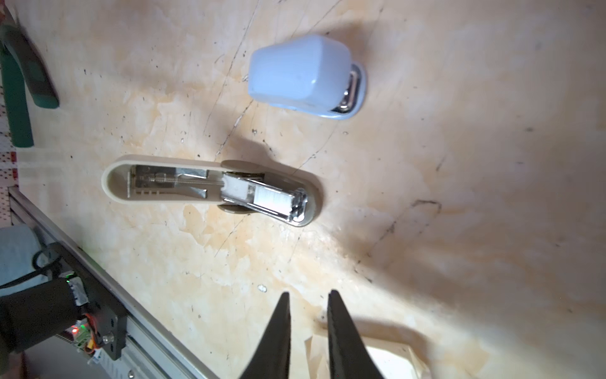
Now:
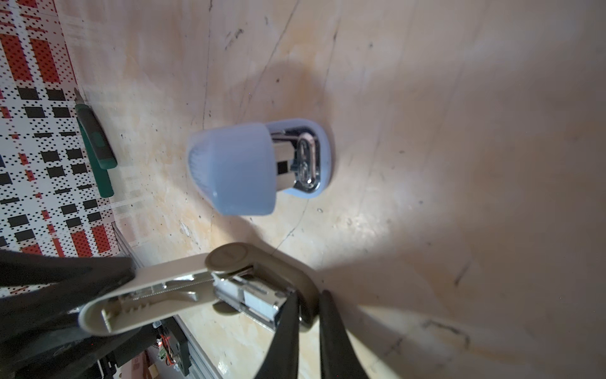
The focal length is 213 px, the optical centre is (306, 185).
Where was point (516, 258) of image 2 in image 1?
[470, 147]
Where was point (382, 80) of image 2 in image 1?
[409, 41]
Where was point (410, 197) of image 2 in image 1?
[416, 116]
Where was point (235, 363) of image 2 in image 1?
[207, 313]
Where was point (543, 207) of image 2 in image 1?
[485, 116]
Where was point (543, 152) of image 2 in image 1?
[488, 87]
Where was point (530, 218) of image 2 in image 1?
[479, 123]
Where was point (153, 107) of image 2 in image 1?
[159, 43]
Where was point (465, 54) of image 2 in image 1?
[458, 33]
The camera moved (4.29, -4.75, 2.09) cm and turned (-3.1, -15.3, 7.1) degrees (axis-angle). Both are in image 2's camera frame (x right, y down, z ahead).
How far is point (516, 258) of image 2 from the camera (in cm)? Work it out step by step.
In image 1: (470, 147)
Lens distortion: small
Without the rotation = (470, 147) rotated by (3.1, 15.3, -7.1) degrees = (582, 90)
Parallax in y = 90 - 258 = -168 px
Pixels from centre = 90 - 185 = -95 px
Depth = (focal length · move down - pixels from centre · move ahead) / parallax = (213 · (-4.75) - (-95) · 2.09) / (-168) = (-1011.75 - (-198.55)) / (-168) = -813.2 / (-168) = 4.8 cm
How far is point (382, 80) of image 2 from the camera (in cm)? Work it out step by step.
In image 1: (409, 41)
Lens distortion: small, but non-square pixels can throw off triangulation
Depth ≈ 6.0 cm
